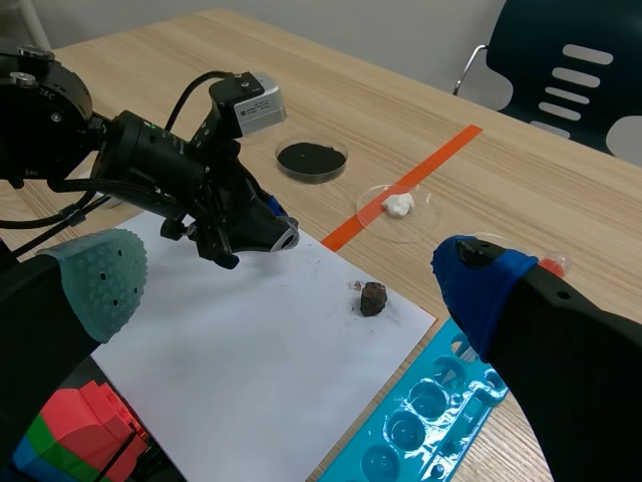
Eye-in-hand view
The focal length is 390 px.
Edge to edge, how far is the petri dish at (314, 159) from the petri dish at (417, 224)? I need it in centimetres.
~3.7 centimeters
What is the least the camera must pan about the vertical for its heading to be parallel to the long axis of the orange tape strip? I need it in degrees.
~41°
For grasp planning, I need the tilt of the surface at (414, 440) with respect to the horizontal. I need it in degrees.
~11°
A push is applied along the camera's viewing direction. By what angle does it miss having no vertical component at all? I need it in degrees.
~47°
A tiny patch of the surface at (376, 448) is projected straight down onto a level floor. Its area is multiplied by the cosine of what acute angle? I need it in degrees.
~18°
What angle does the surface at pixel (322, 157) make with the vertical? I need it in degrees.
~89°
